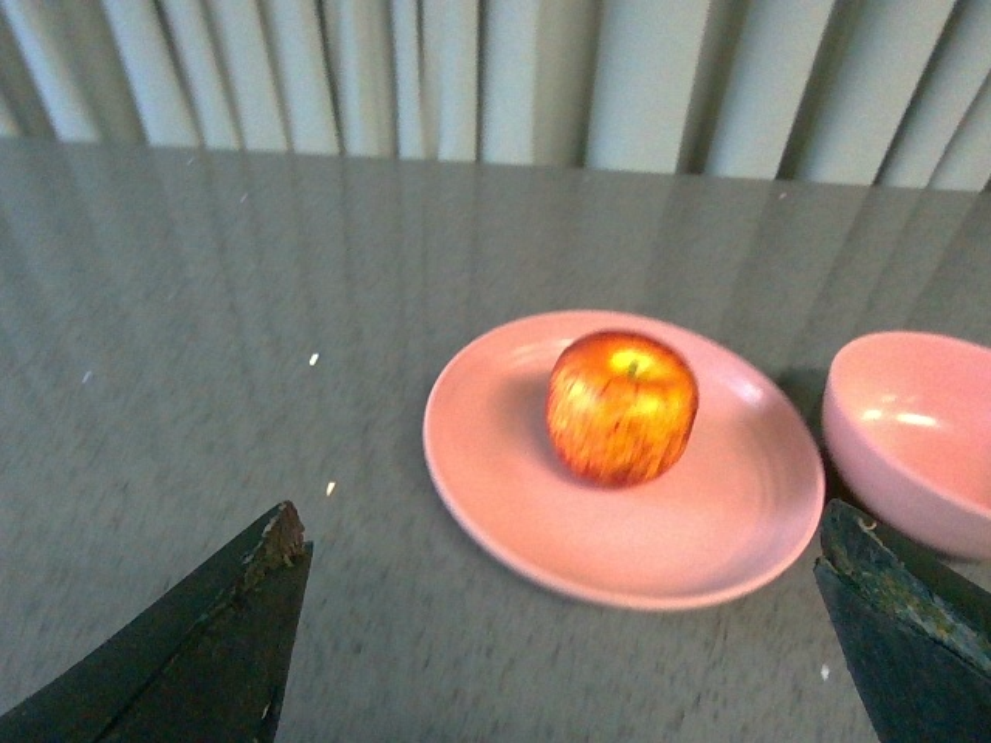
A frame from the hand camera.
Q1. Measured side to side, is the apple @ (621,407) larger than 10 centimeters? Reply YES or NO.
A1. NO

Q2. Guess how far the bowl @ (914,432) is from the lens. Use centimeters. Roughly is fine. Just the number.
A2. 34

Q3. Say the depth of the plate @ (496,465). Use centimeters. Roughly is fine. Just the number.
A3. 31

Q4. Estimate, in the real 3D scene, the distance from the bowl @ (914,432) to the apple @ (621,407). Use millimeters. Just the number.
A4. 199

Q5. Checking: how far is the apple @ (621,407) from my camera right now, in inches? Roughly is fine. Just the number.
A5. 10

